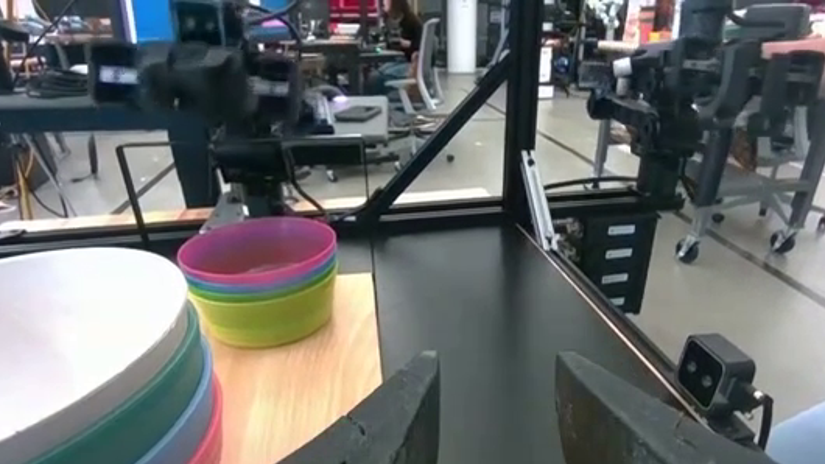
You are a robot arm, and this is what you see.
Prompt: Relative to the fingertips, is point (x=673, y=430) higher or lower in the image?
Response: lower

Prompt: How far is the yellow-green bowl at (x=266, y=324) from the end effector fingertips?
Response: 30.4 cm

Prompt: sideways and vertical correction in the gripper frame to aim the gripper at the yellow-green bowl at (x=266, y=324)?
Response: 14.9 cm left, 10.0 cm down

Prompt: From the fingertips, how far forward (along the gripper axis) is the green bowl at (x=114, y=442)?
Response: 3.7 cm

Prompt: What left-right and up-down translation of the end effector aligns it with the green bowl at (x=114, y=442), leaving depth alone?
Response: 12.0 cm left, 4.8 cm down

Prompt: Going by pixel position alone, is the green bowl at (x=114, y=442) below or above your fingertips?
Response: below

